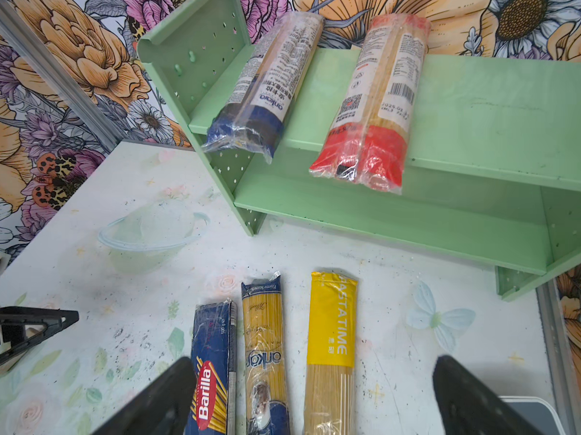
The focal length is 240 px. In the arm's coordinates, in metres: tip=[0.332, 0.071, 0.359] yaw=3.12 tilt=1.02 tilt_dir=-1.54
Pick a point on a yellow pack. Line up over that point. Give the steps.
Yellow pack: pixel (334, 289)
Spot straight below the gripper: (331, 386)
Offset right in the image ~ 0.011 m
Offset up in the image ~ 0.139 m
Image right, in the arm's axes = (cos(yaw), sin(yaw)) = (cos(3.12), sin(3.12)) = (-1.000, 0.022)
Image up, in the arm's axes = (-sin(yaw), cos(yaw)) = (-0.022, -1.000)
Move = offset right * image right + offset up * image up = 0.011 * (-1.000, 0.022) + 0.139 * (-0.022, -1.000) = (-0.014, -0.139) m
New position = tip + move = (0.332, 0.071) + (-0.014, -0.139) = (0.318, -0.068) m
Distance to move = sqrt((-0.014)**2 + (-0.139)**2) = 0.140 m
Already lined up (within 0.02 m)? 0.140 >= 0.02, so no
